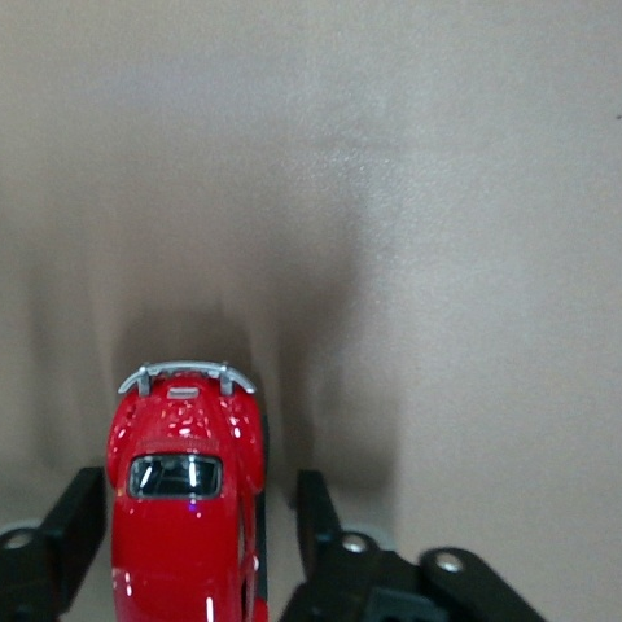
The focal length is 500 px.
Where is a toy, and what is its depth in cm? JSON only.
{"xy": [187, 463], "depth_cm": 12.4}
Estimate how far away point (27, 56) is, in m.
0.144
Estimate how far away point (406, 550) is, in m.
0.161
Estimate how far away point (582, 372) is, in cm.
14.7
